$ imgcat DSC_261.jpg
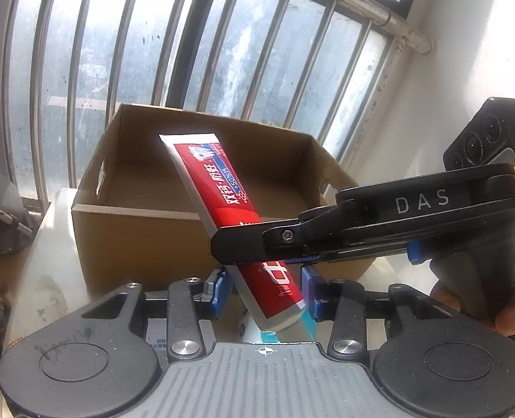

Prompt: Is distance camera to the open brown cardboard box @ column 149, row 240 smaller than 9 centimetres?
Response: No.

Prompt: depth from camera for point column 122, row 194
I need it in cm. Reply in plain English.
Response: Point column 122, row 194 lies at roughly 35.5 centimetres from the camera.

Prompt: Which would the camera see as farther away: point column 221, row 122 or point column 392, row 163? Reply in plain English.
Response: Out of point column 221, row 122 and point column 392, row 163, the one further from the camera is point column 392, row 163.

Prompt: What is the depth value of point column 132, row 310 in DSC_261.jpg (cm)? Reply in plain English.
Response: Point column 132, row 310 in DSC_261.jpg has a depth from the camera of 7.8 centimetres.

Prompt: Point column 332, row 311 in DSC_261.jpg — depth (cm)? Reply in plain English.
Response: From where the picture was taken, point column 332, row 311 in DSC_261.jpg is about 9.8 centimetres away.

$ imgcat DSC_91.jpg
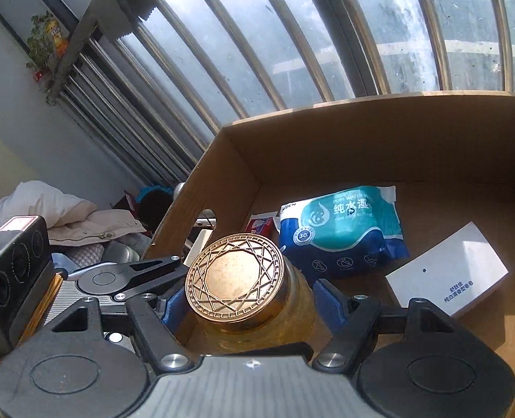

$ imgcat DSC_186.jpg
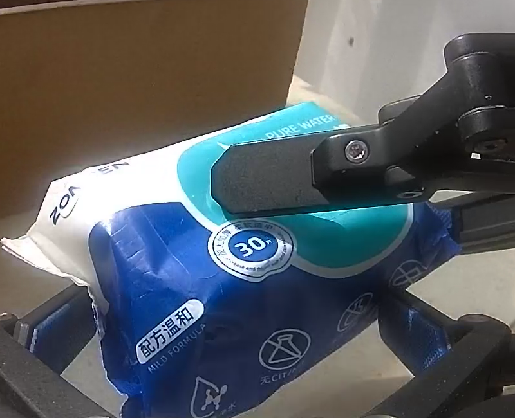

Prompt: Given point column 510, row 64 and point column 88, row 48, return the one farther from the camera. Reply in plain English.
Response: Comparing point column 88, row 48 and point column 510, row 64, the more distant object is point column 88, row 48.

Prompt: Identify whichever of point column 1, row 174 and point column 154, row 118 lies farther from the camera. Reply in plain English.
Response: Between point column 1, row 174 and point column 154, row 118, the one lying at greater depth is point column 154, row 118.

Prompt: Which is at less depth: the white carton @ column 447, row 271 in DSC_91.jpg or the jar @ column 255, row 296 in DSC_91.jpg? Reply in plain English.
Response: The nearer to the camera, of the white carton @ column 447, row 271 in DSC_91.jpg and the jar @ column 255, row 296 in DSC_91.jpg, is the jar.

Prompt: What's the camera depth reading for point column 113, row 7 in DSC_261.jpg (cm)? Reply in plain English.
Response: By my estimate, point column 113, row 7 in DSC_261.jpg is 46.6 centimetres from the camera.

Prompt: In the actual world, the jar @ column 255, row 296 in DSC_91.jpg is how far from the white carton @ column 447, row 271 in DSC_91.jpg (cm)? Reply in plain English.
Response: The white carton @ column 447, row 271 in DSC_91.jpg lies at a distance from the jar @ column 255, row 296 in DSC_91.jpg of about 16.7 centimetres.

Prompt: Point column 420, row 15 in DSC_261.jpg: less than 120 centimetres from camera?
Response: Yes.

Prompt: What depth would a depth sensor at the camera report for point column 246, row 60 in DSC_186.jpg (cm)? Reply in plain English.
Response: The camera's distance to point column 246, row 60 in DSC_186.jpg comes out to 34.1 centimetres.

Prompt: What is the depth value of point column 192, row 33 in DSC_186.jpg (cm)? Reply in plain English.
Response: The camera's distance to point column 192, row 33 in DSC_186.jpg comes out to 29.8 centimetres.

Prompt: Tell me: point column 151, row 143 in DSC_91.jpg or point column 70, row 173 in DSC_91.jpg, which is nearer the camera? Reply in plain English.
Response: Point column 151, row 143 in DSC_91.jpg and point column 70, row 173 in DSC_91.jpg differ in depth, and the closer of them is point column 151, row 143 in DSC_91.jpg.

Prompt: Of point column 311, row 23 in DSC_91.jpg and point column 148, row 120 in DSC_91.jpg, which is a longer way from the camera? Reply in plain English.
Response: Comparing point column 311, row 23 in DSC_91.jpg with point column 148, row 120 in DSC_91.jpg, the object at greater depth is point column 148, row 120 in DSC_91.jpg.

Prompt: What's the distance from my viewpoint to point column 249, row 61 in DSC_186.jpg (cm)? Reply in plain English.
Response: Along the camera's viewing axis, point column 249, row 61 in DSC_186.jpg is 34.4 centimetres out.

